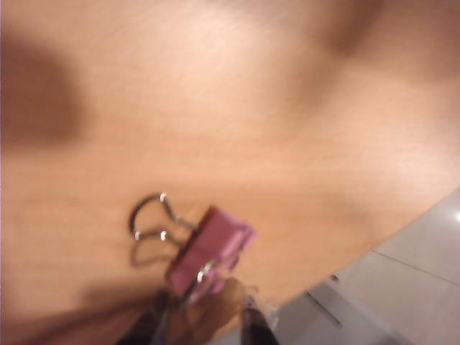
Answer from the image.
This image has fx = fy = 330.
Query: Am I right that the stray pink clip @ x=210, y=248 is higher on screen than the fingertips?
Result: yes
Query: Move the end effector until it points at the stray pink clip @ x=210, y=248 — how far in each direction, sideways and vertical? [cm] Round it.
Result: right 0 cm, up 1 cm
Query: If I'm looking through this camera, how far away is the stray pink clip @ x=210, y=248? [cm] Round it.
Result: 10 cm
